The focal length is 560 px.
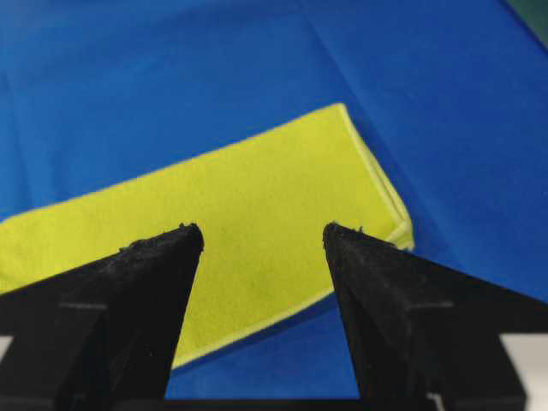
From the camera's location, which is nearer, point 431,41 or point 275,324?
point 275,324

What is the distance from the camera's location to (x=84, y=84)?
1.595 ft

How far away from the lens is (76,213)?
1.322 ft

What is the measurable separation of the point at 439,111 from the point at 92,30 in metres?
0.327

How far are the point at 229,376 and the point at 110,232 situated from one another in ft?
0.441

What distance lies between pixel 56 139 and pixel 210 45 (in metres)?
0.157

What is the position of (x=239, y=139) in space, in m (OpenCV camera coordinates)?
(-0.024, -0.058, 0.436)

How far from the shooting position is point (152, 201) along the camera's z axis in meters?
0.404

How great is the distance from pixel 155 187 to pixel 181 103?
9.1cm

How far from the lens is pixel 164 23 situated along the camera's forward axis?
1.706ft

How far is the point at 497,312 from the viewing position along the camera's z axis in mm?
84

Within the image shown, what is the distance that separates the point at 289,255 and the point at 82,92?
9.69 inches

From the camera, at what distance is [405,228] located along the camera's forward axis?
366mm

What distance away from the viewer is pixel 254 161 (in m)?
0.415

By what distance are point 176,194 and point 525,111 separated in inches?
10.68

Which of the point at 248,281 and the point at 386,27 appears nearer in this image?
the point at 248,281

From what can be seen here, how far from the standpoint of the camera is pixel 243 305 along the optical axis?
35.5cm

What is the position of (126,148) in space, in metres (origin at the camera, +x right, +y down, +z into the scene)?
(-0.114, -0.052, 0.441)

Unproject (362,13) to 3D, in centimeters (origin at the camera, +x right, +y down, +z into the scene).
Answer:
(8.3, -18.1, 50.3)

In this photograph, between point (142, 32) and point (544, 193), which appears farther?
point (142, 32)

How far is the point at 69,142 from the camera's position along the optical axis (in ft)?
1.478
